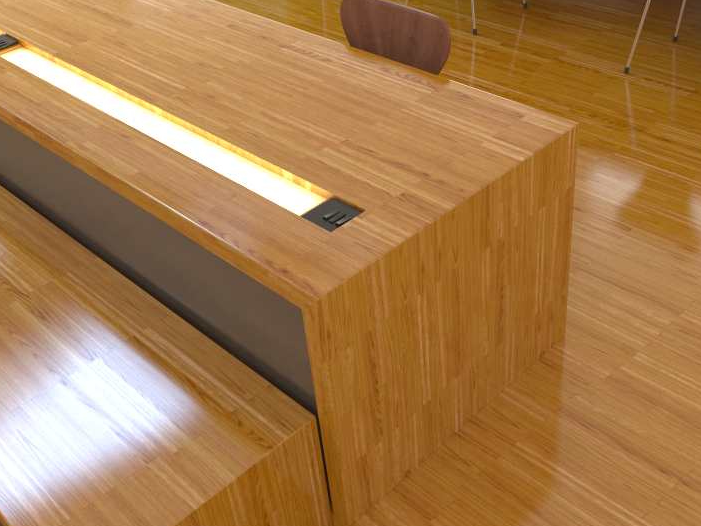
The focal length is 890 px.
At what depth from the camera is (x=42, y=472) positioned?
1644 mm

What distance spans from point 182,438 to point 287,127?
713 millimetres

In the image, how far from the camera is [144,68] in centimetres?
229

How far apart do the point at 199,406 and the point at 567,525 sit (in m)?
0.77

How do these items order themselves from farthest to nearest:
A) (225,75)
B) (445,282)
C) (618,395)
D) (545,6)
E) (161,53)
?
(545,6), (161,53), (225,75), (618,395), (445,282)

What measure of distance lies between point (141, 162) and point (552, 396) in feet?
3.52

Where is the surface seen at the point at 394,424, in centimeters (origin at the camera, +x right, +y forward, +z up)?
(9, 181, -33)

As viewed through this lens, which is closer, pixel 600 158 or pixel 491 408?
pixel 491 408

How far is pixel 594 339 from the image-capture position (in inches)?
87.1

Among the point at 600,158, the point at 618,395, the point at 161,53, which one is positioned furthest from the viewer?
the point at 600,158

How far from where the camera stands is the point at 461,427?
2.02 metres

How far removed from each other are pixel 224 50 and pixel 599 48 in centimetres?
183

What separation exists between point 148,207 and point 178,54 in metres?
0.70

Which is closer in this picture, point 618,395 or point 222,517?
point 222,517

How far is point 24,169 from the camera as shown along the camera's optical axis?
91.5 inches

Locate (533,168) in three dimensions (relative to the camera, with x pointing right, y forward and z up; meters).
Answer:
(0.38, 1.81, 0.19)

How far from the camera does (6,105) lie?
2.19 metres

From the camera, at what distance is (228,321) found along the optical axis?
1821mm

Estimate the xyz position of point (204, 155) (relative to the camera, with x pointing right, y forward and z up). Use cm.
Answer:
(-32, 194, 24)

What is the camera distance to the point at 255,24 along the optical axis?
8.11 ft

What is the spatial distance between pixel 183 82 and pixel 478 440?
1.12 metres

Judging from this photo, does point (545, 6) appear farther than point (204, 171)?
Yes

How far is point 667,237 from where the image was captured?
2.52 metres
